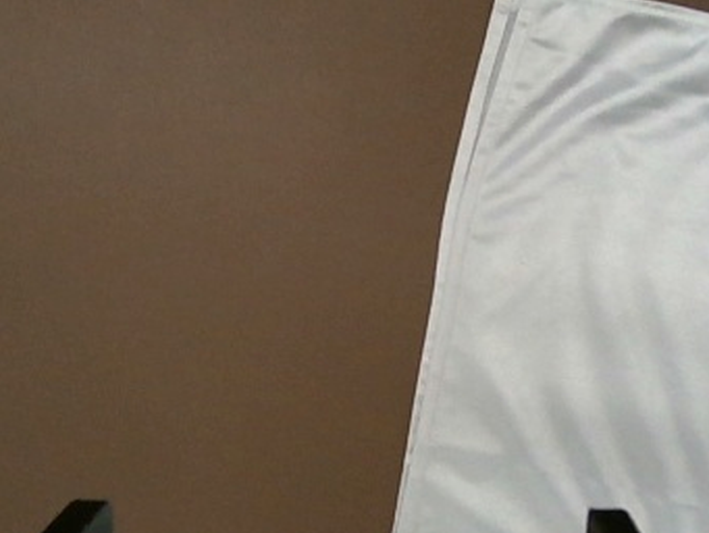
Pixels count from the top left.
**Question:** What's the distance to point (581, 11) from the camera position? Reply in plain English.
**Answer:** 550 mm.

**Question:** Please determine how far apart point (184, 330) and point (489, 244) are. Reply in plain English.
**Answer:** It comes to 229 mm.

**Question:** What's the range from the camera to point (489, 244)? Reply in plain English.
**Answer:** The camera is 572 mm from point (489, 244).

